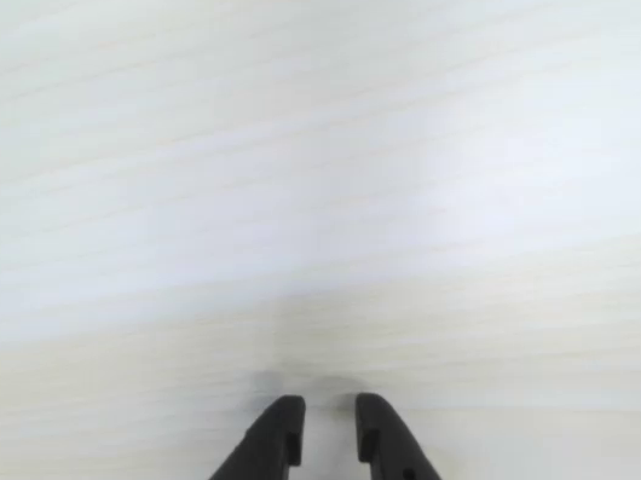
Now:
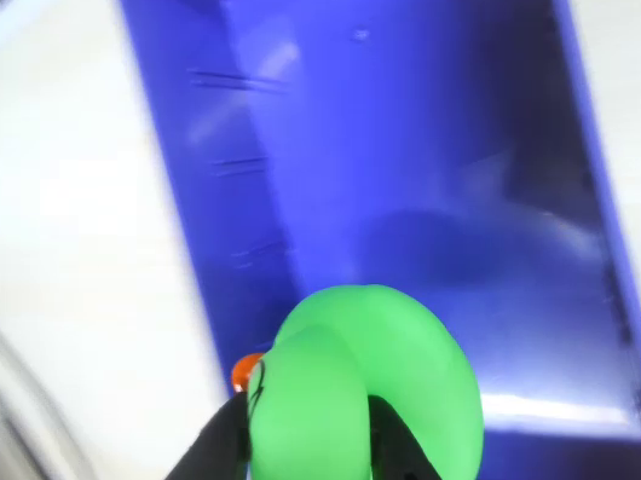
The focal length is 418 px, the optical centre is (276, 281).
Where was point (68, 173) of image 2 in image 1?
out of view
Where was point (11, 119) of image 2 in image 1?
out of view
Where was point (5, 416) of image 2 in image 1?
out of view
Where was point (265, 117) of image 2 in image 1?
out of view
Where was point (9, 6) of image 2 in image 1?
out of view
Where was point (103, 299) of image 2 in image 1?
out of view
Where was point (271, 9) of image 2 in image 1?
out of view
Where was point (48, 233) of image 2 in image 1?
out of view
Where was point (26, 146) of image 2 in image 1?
out of view
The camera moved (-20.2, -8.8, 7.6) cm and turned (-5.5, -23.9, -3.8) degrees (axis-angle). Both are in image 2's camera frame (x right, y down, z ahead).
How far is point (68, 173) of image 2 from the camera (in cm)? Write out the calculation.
In image 1: out of view, so can't triangulate
Depth by eye: about 29.4 cm
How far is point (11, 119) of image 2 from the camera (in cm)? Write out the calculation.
In image 1: out of view, so can't triangulate
Depth by eye: about 33.4 cm
